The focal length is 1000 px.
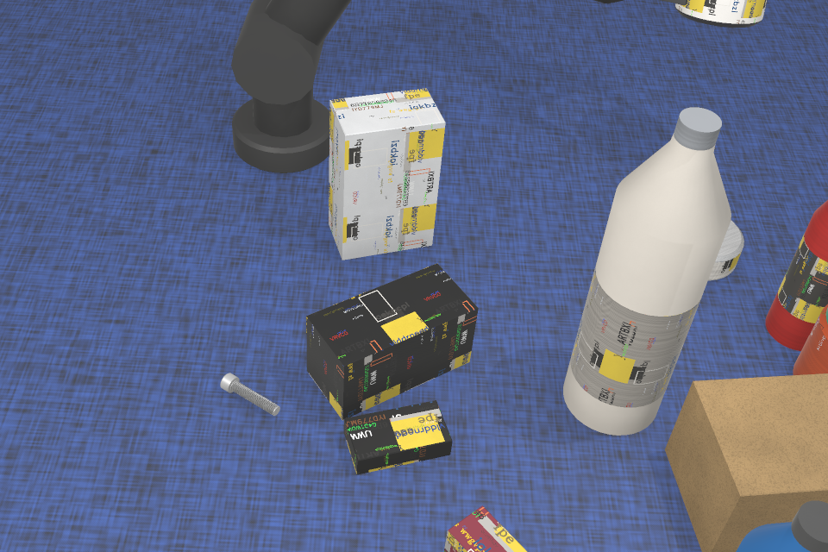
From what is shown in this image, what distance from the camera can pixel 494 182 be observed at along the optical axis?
1.137 m

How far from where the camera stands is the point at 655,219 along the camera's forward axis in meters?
0.730

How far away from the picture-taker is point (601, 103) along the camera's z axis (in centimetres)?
126.4

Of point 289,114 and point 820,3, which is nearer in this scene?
point 289,114

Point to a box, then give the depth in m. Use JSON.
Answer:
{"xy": [397, 436], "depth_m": 0.849}

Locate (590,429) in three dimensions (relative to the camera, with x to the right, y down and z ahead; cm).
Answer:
(15.8, 13.7, 89.6)

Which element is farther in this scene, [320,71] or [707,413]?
[320,71]

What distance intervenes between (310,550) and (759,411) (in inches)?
14.68

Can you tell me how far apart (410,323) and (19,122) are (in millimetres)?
579

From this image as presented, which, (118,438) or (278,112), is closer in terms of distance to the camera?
(118,438)

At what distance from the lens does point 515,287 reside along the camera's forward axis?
1.018 meters

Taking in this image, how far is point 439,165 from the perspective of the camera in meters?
0.978

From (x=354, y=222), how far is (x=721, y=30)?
0.711 metres

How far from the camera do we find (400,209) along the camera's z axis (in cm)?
100.3

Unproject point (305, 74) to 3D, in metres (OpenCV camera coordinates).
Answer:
(-0.112, -0.208, 1.037)

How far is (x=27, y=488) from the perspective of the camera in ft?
2.669

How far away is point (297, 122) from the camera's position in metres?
1.106

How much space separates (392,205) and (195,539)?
377 mm
